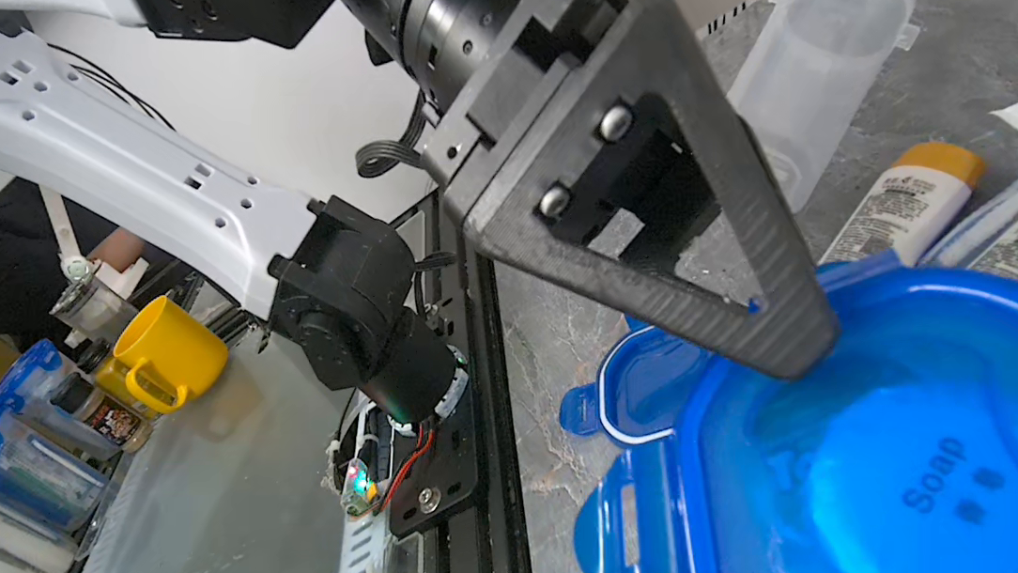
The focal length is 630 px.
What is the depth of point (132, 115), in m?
0.353
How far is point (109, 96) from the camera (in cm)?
35.1
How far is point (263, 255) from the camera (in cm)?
35.5
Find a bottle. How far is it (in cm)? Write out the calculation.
Pixel: (904, 215)
Edge pixels: (870, 188), (937, 238)
Span in the image = sqrt((937 - 870)**2 + (238 - 188)**2) = 84 px
Real span ~ 3.9 cm
Depth = focal length * real span / span in the image = 630 * 3.9 / 84 = 29.2 cm
